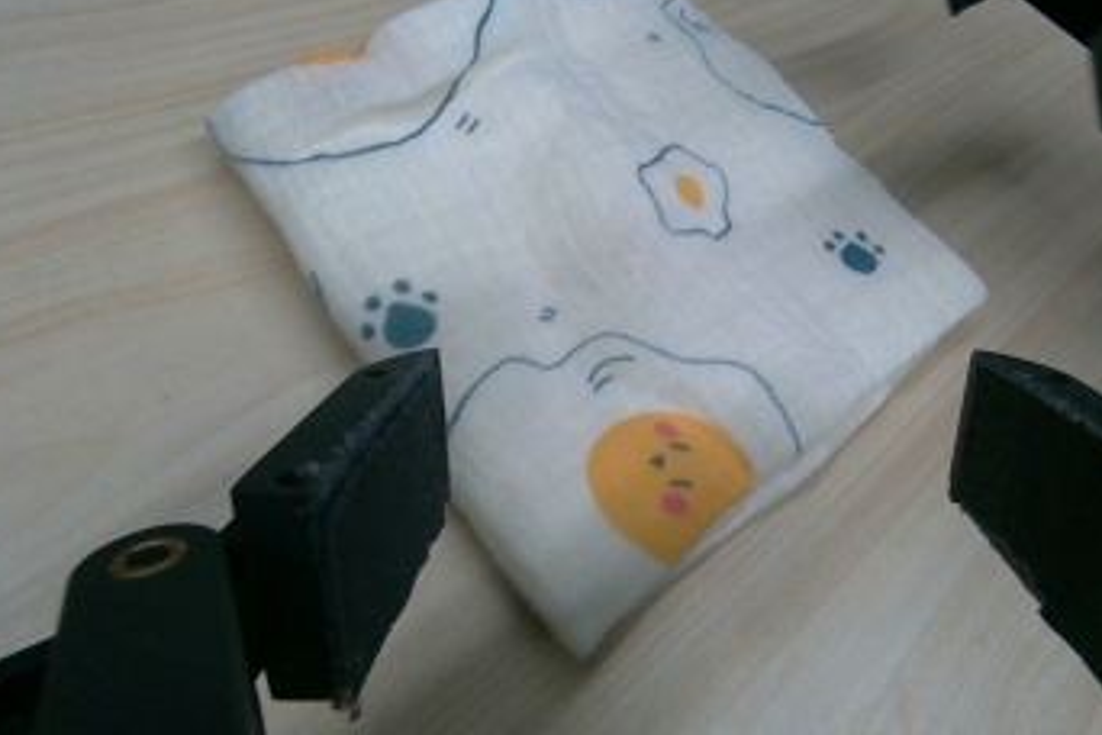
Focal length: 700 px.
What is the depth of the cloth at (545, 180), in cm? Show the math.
Actual size ≈ 14.3 cm
Edges: (411, 10), (789, 487)
Size in the image = √((789 − 411)² + (487 − 10)²) = 609 px
Depth = focal length × actual size / size in the image = 700 × 14.3 / 609 = 16.4 cm
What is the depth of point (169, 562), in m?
0.06
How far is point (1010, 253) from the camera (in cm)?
23.4
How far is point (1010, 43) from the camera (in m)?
0.32
